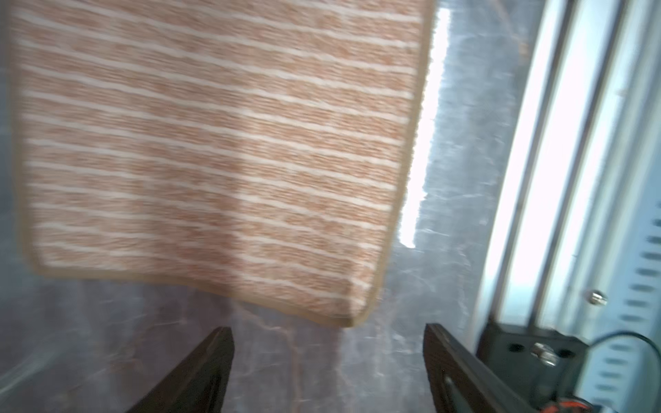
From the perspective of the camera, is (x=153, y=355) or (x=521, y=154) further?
(x=153, y=355)

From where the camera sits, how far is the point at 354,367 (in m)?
0.175

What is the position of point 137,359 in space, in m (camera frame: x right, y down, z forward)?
(-0.144, 0.110, 0.175)

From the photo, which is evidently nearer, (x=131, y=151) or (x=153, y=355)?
(x=131, y=151)

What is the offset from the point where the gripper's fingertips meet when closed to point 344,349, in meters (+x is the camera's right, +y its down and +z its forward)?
(0.012, 0.050, 0.077)

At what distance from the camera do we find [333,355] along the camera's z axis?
17.3 centimetres

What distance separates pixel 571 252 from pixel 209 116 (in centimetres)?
25.5

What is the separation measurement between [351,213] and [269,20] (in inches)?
4.72

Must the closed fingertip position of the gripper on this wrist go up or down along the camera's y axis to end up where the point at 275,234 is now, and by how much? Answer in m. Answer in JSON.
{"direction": "up", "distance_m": 0.031}

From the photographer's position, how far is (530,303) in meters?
0.159

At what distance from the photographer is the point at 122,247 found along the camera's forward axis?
160 mm

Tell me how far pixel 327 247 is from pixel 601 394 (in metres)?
0.217

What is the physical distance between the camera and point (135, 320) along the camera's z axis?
16.9cm

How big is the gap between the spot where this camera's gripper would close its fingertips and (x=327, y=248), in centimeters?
6.8

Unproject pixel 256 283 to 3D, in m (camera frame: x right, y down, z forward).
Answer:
(-0.051, 0.052, 0.164)

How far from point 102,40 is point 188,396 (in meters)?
0.187

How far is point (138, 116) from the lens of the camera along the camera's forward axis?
14.6 centimetres

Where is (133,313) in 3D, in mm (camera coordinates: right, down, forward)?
(-142, 74, 168)

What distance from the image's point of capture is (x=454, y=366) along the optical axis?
72mm

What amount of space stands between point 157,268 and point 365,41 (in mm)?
196

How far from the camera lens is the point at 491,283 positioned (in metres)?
0.163

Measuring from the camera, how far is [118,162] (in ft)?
0.494

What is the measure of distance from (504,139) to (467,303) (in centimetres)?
10.7

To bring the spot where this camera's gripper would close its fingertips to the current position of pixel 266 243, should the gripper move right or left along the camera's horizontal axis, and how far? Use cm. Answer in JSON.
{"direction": "left", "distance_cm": 4.2}
